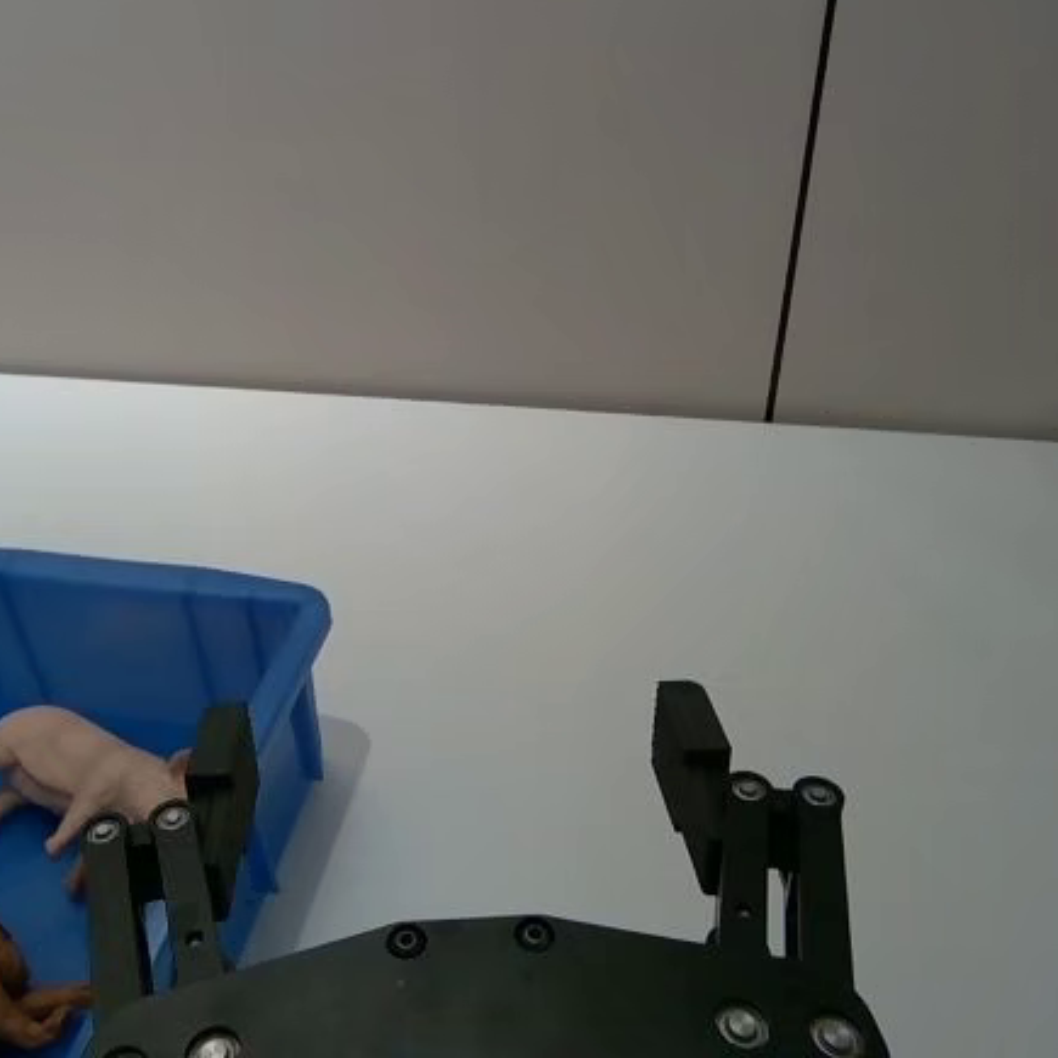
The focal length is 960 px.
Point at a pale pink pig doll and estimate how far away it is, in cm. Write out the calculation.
Position in the image: (71, 767)
Opposite edges: (49, 854), (71, 714)
Span in the image = √((71 - 49)² + (854 - 714)²) = 142 px
Real span ≈ 4.8 cm
Depth = focal length · real span / span in the image = 960 · 4.8 / 142 = 32.5 cm
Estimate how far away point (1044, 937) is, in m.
0.287
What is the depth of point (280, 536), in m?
0.476
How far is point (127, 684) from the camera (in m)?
0.362
